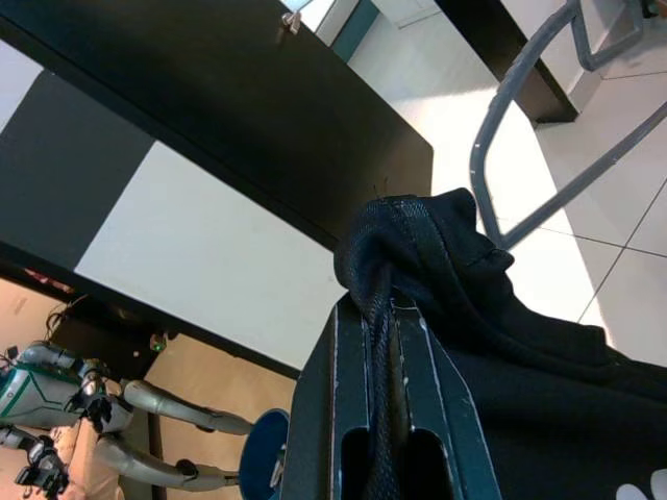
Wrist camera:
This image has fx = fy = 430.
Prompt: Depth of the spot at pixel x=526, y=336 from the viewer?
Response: 12.2 cm

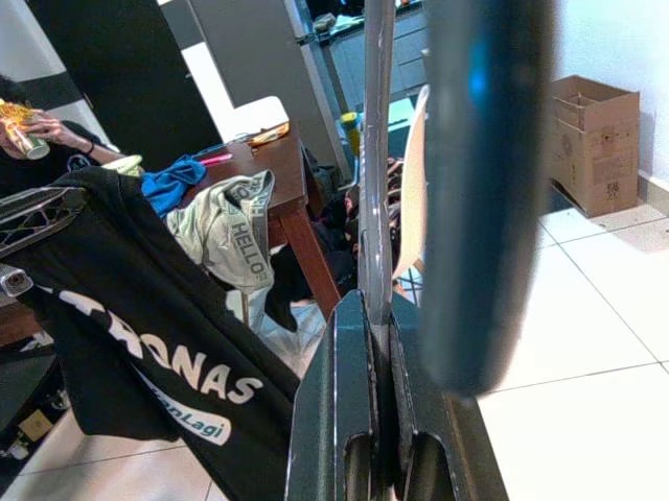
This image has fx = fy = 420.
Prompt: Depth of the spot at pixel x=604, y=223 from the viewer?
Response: 141.2 cm

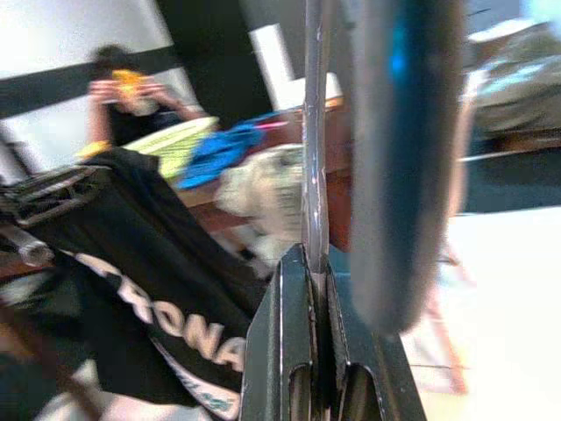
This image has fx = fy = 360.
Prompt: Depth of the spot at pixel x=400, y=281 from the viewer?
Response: 7.1 cm

